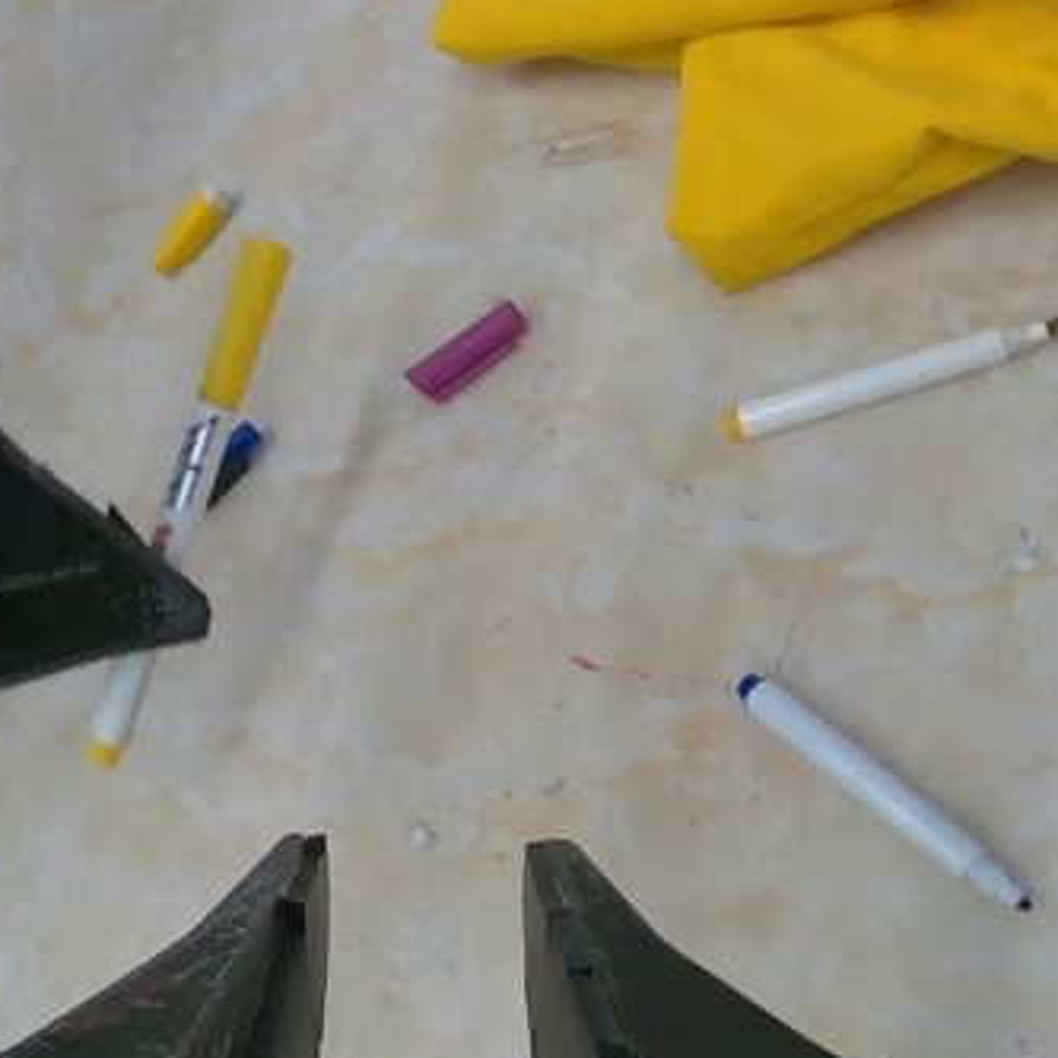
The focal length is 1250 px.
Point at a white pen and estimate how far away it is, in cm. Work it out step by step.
Position in the image: (773, 706)
Edges: (741, 680), (1028, 907)
Size in pixels = √((1028 - 741)² + (907 - 680)²) = 366 px
Physical size ≈ 8.4 cm
Depth = focal length × physical size / size in pixels = 1250 × 8.4 / 366 = 28.7 cm
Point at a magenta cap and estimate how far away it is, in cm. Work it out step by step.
Position in the image: (494, 335)
Edges: (418, 390), (522, 317)
Size in pixels = √((522 - 418)² + (390 - 317)²) = 127 px
Physical size ≈ 4.0 cm
Depth = focal length × physical size / size in pixels = 1250 × 4.0 / 127 = 39.4 cm
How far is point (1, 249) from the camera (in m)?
0.582
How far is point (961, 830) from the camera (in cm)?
27.3
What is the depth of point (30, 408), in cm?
52.8
